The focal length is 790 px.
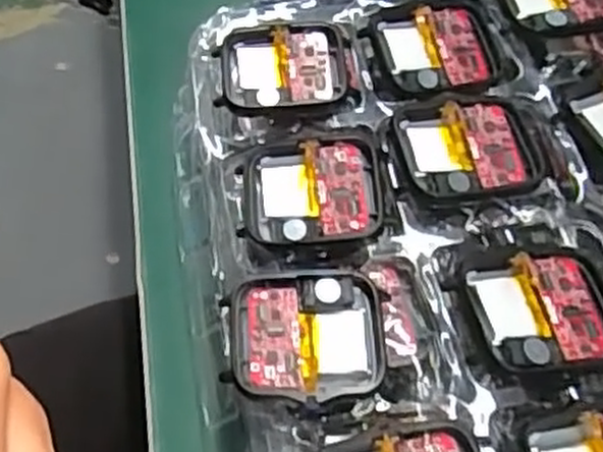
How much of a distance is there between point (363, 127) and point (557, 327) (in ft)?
0.276

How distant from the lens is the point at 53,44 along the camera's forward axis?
115.8 centimetres

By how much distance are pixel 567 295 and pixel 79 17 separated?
1082mm

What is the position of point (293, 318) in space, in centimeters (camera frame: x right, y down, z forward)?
(-0.3, 2.6, 23.7)

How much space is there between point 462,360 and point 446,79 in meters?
0.099

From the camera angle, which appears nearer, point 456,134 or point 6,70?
point 456,134

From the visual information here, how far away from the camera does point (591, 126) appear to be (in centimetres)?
26.3

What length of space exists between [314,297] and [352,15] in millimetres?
116

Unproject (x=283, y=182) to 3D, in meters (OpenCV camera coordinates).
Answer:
(-0.007, -0.015, 0.259)

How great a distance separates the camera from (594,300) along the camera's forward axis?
24.3 cm

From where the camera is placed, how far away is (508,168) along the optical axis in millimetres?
259

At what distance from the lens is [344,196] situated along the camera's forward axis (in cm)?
25.4

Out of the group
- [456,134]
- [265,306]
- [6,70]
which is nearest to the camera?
[265,306]

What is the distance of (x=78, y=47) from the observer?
1.154m

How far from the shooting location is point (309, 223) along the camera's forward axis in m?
0.251

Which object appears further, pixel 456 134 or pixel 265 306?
pixel 456 134

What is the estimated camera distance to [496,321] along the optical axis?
0.774 ft

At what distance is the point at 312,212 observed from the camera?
0.254 meters

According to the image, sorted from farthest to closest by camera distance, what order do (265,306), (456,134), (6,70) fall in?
(6,70), (456,134), (265,306)

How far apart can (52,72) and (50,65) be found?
1.2cm

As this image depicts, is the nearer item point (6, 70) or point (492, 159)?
point (492, 159)

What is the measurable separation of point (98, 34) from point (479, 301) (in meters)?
1.031

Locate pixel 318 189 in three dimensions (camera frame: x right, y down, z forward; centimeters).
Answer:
(0.4, -1.2, 25.5)
